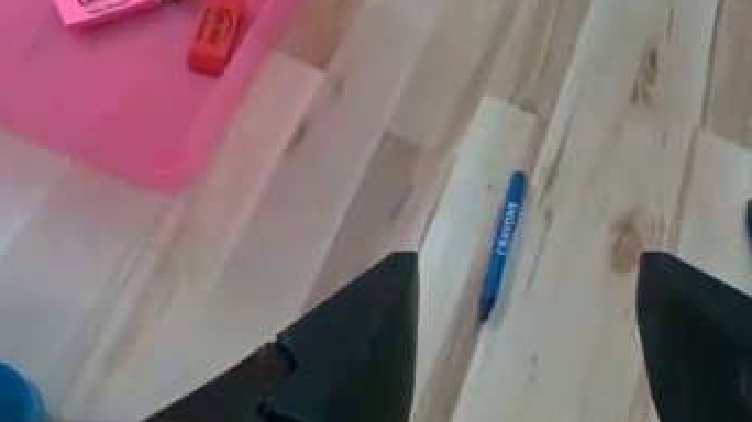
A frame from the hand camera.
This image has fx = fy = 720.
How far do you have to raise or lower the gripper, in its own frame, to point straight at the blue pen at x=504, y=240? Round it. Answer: down 12 cm
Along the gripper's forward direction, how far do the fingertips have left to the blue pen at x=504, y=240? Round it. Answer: 26 cm
